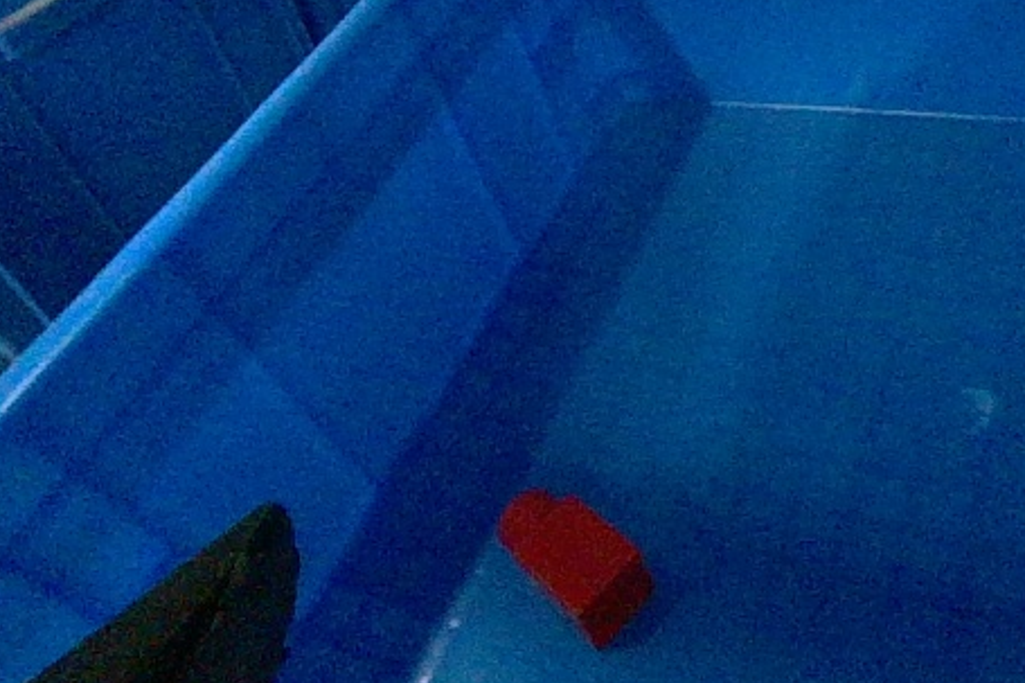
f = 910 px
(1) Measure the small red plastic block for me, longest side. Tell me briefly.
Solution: Around 64 millimeters, longest side.
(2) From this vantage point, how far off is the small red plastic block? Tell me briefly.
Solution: It's roughly 331 millimeters from the lens.
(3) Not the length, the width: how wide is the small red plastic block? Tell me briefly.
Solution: The small red plastic block: about 33 millimeters.
